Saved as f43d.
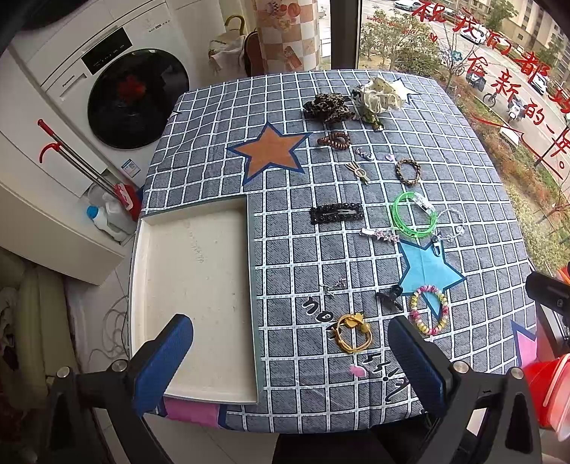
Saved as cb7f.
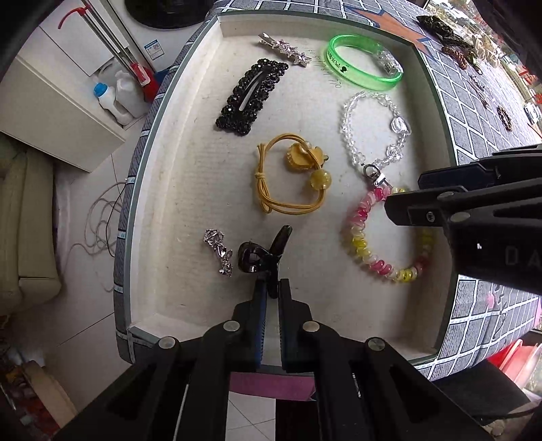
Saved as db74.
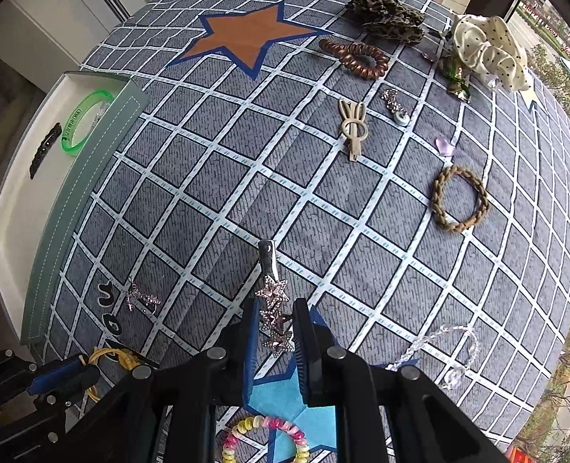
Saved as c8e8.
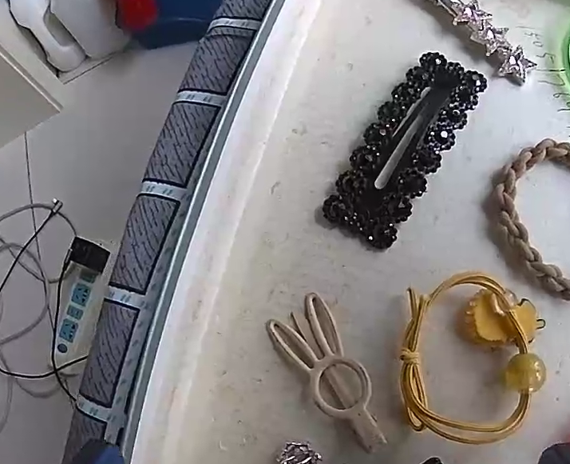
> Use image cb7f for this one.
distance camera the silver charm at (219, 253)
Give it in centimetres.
It's 13.3 cm away.
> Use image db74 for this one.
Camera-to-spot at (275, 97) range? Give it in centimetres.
Looks like 17.4 cm.
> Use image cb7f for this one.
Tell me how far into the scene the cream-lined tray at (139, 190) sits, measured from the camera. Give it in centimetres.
Looks like 11.0 cm.
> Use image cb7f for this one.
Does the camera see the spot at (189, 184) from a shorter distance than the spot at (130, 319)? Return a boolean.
false
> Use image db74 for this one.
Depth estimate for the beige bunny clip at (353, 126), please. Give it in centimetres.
It's 16.3 cm away.
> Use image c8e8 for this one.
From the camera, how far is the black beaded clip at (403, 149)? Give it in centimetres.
It's 17.1 cm away.
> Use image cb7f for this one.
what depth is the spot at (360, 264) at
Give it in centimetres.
Looks like 13.1 cm.
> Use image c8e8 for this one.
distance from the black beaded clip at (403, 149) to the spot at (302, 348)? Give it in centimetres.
Just about 7.8 cm.
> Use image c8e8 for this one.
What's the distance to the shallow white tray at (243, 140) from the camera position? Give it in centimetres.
Roughly 17.3 cm.
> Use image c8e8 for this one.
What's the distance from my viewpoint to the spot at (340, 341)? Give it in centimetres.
I'd estimate 15.8 cm.
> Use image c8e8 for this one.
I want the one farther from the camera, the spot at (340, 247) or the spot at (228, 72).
It would be the spot at (228, 72).
